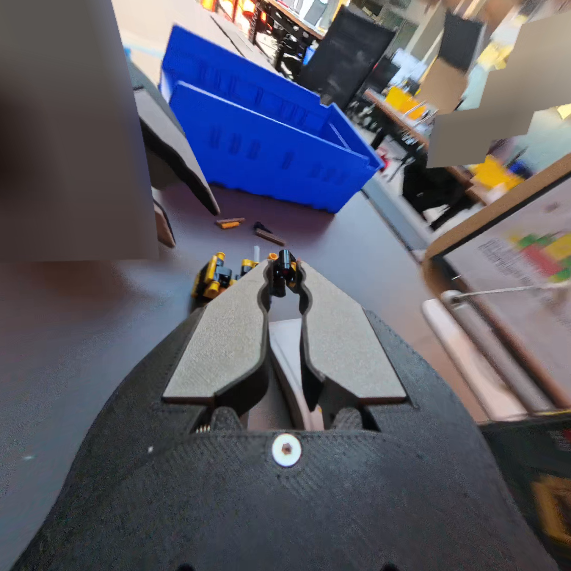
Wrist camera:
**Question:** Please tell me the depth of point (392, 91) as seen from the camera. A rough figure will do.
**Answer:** About 76 inches from the camera.

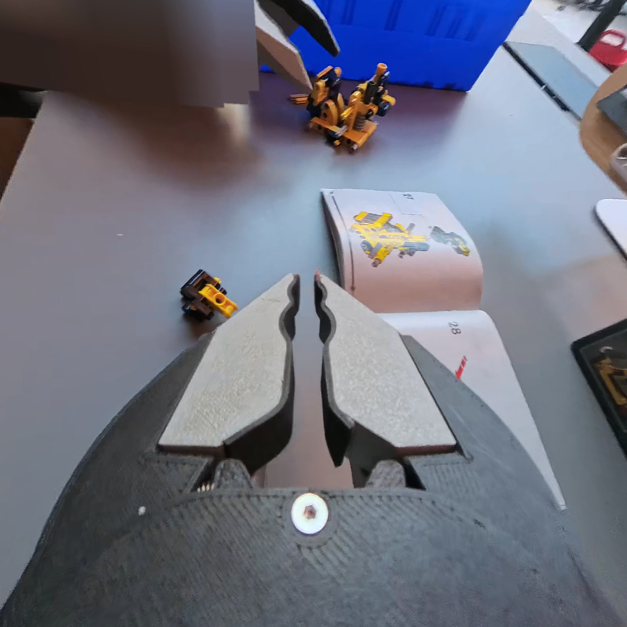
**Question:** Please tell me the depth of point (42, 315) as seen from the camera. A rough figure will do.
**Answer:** About 7 inches from the camera.

